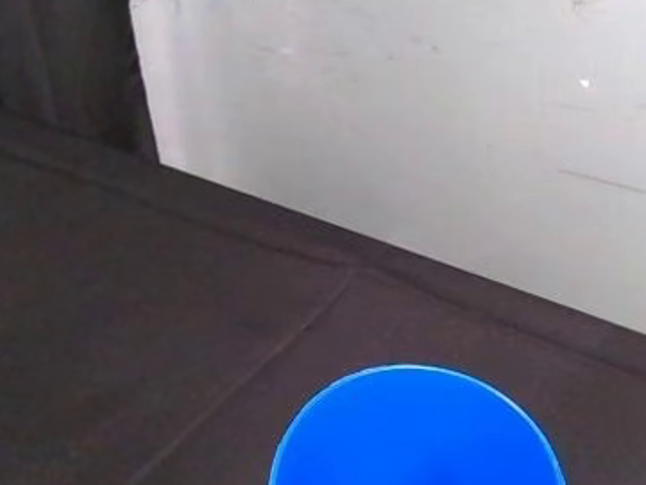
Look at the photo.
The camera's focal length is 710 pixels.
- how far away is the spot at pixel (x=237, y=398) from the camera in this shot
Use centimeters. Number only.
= 39
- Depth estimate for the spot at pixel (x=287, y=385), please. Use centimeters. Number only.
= 39
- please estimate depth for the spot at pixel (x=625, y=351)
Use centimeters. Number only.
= 40
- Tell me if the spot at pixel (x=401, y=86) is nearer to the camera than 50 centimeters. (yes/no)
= no
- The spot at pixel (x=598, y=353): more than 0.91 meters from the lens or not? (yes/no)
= no
